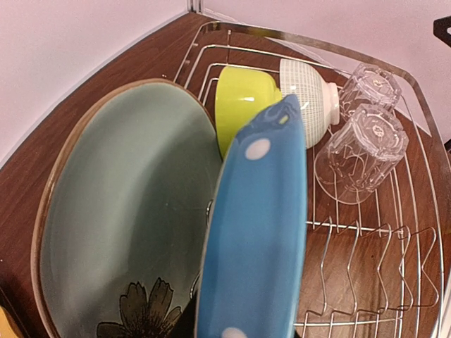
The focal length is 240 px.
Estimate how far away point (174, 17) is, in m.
0.473
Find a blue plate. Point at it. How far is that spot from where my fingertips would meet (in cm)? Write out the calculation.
Where the fingertips would meet: pixel (234, 298), depth ≈ 9.3 cm
Blue plate: pixel (256, 242), depth ≈ 5.6 cm
Forward = object depth - fingertip depth = 5.6 - 9.3 = -3.7 cm
Right of the fingertips ≈ 0.5 cm
Down from the fingertips ≈ -3.7 cm
Total distance = √(forward² + right² + down²) = √((-3.7)² + 0.5² + (-3.7)²) = 5.3 cm
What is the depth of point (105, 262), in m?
0.100
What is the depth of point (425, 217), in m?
0.281
